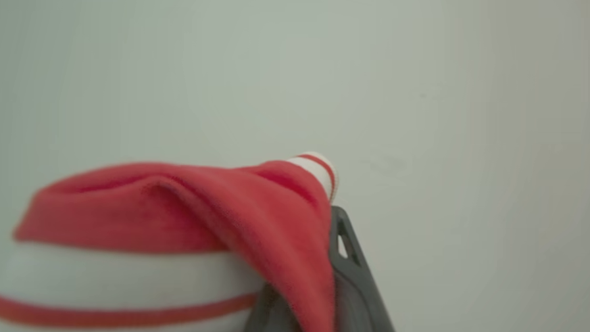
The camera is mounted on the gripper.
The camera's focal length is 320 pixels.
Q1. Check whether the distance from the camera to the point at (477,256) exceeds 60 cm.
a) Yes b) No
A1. b) No

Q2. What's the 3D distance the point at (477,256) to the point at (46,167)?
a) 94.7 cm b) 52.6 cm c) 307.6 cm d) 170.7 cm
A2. b) 52.6 cm

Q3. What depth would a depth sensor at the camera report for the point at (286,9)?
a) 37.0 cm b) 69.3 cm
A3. a) 37.0 cm

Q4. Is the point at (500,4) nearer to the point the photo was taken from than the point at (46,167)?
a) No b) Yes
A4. a) No

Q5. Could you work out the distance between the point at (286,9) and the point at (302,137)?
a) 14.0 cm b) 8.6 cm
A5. a) 14.0 cm

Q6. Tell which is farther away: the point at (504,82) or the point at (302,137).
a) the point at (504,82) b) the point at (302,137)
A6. a) the point at (504,82)

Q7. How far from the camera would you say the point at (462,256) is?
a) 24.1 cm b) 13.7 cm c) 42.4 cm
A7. c) 42.4 cm

